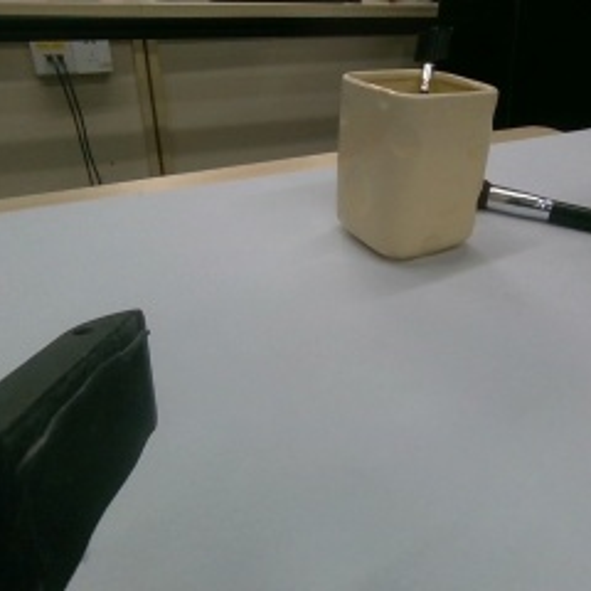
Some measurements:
Q1. How much is the width of the cream square cup @ (412, 134)? Reply in plain English.
A1. Maybe 9.6 cm.

Q2. Need depth of the cream square cup @ (412, 134) from the camera. Reply in plain English.
A2. About 30.9 cm.

